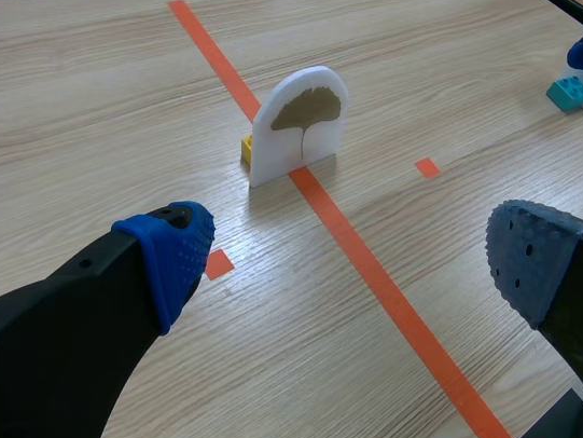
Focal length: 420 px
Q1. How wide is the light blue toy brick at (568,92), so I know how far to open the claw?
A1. ~39mm.

